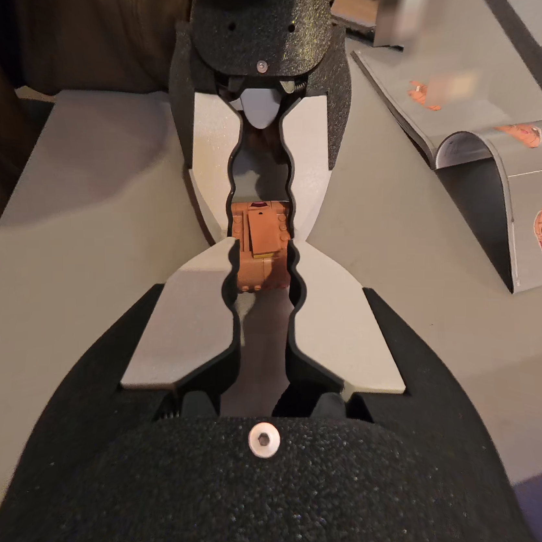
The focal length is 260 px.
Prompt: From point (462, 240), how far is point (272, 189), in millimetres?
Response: 176

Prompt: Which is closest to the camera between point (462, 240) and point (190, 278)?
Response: point (190, 278)

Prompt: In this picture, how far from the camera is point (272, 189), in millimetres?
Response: 231

